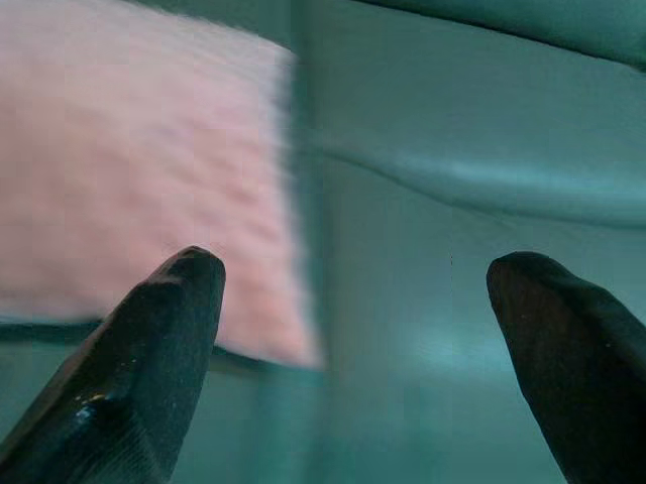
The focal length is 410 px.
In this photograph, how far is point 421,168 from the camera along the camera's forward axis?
1.357 ft

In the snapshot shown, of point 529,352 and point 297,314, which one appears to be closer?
point 529,352

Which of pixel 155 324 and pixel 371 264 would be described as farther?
pixel 371 264

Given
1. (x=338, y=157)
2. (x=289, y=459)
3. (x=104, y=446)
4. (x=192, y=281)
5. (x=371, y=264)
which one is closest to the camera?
(x=104, y=446)

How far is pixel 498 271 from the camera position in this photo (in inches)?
3.88

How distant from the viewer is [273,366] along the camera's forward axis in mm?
243

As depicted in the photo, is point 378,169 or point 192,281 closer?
point 192,281

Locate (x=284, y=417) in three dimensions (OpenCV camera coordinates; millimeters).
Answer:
(-25, 106, 240)

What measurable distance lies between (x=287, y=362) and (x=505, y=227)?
0.818 ft

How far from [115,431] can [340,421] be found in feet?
0.719

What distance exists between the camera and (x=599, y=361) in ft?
0.211

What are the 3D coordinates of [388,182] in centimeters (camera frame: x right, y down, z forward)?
(5.6, -5.0, 37.7)

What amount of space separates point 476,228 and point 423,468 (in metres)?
0.203

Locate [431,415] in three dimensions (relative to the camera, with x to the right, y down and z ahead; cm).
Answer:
(6.8, 11.6, 26.8)

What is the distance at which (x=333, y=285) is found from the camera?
281 mm

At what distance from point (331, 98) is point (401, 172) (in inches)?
4.00

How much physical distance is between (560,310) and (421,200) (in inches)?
12.07

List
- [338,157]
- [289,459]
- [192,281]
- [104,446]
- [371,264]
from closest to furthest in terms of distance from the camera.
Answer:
[104,446]
[192,281]
[289,459]
[371,264]
[338,157]

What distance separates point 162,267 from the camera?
9.0 centimetres

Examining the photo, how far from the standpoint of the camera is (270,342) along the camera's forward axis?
0.805 feet

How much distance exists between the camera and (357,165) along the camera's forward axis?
15.07 inches

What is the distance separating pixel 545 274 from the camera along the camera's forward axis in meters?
0.082

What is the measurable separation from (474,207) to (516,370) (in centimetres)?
33.1
